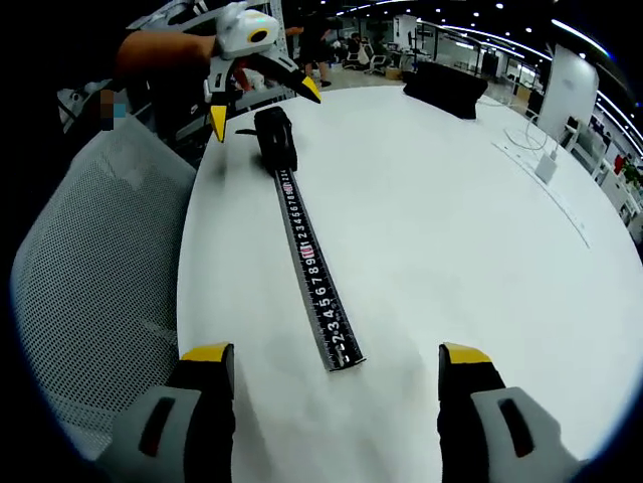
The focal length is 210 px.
Need to know the nearer one: the surface at x=330, y=330 or the surface at x=301, y=308.
a: the surface at x=301, y=308
b: the surface at x=330, y=330
b
The surface at x=320, y=64 and the surface at x=228, y=212: which is further from the camera?
a: the surface at x=228, y=212
b: the surface at x=320, y=64
b
Need depth of the surface at x=256, y=172 from the camera.
a: 1103 mm
b: 706 mm
c: 452 mm
d: 290 mm
d
Please estimate how far the surface at x=212, y=107 lies from the surface at x=320, y=64.
a: 6573 mm
b: 2983 mm
c: 4428 mm
c
Depth reading at the surface at x=212, y=107?
a: 187 mm
b: 117 mm
a
depth from camera for the surface at x=213, y=338
a: 253 mm
b: 156 mm
b
